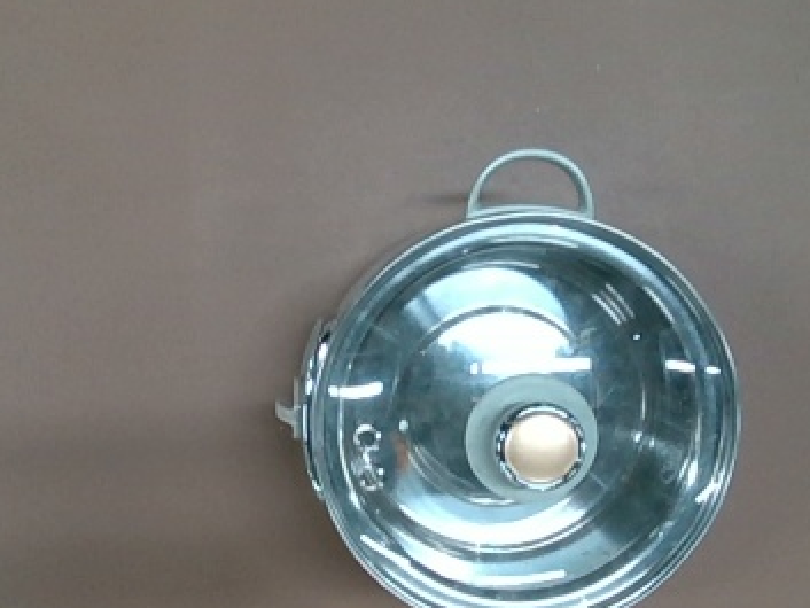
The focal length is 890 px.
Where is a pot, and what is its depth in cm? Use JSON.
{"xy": [515, 411], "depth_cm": 46.2}
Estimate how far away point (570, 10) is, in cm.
58.9
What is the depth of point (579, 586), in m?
0.555
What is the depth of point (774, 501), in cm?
63.1
